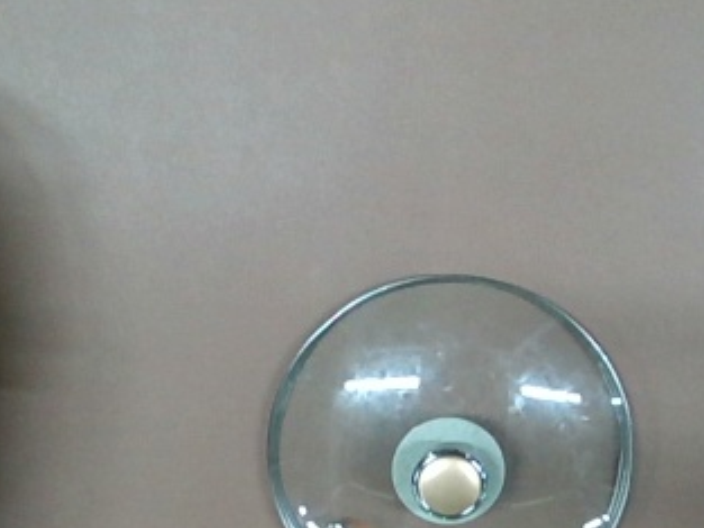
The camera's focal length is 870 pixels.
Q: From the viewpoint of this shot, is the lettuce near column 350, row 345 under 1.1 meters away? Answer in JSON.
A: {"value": null}
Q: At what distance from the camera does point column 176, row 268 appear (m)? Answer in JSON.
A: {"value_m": 0.574}
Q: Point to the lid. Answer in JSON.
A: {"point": [549, 425]}
